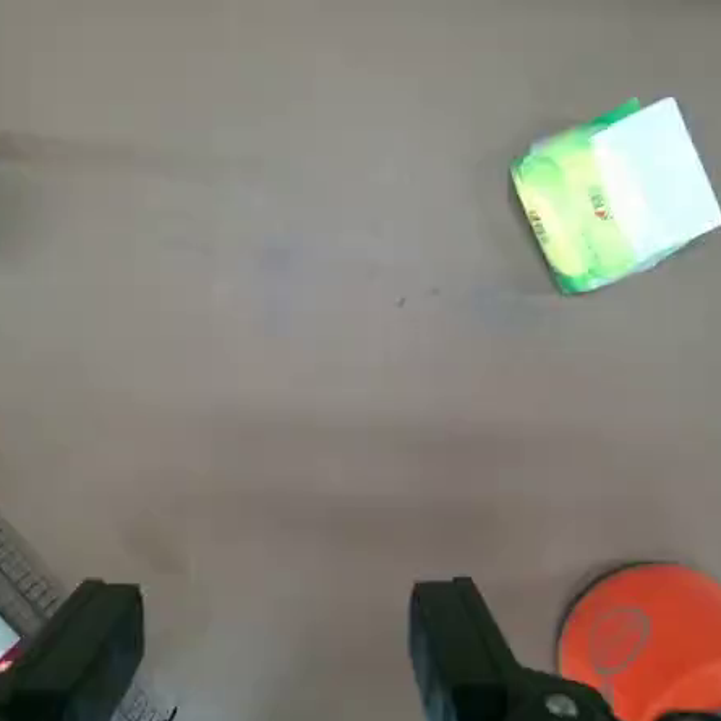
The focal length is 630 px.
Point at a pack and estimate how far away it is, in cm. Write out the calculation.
Pixel: (613, 195)
Endpoints: (585, 124), (648, 266)
Size in pixels = √((648 − 585)² + (266 − 124)²) = 155 px
True size ≈ 12.7 cm
Distance = focal length × true size / size in pixels = 630 × 12.7 / 155 = 51.6 cm
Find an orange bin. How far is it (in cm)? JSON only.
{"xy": [681, 648], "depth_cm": 47.5}
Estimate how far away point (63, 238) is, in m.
0.599
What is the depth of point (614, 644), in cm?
52.7
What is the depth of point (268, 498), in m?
0.620
